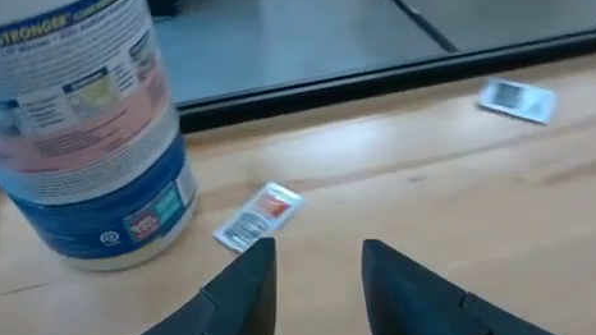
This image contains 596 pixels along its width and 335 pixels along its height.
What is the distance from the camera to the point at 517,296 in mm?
239

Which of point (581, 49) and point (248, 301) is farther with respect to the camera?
point (581, 49)

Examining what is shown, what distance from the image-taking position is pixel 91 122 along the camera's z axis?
0.186 meters

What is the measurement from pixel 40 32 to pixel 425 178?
0.253 metres

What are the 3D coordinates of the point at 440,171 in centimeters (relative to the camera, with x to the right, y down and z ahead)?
(10.7, 0.4, 31.5)

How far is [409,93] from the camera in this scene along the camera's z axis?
0.389 m

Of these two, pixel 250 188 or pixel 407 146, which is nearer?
pixel 250 188

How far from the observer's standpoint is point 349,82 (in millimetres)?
381

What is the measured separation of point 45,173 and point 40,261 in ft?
0.347

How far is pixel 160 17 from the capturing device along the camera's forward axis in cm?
277.6

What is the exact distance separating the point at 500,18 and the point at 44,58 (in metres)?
2.675

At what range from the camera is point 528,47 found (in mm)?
410

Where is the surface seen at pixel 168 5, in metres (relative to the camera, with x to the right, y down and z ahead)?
(-0.874, -1.083, 2.800)

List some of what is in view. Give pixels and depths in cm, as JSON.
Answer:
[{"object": "packet", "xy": [257, 218], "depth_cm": 28.7}]

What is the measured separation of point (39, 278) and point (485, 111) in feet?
1.201

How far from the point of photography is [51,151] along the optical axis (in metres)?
0.186

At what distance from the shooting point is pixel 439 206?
28.9cm

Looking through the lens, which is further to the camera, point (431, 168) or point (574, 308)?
point (431, 168)
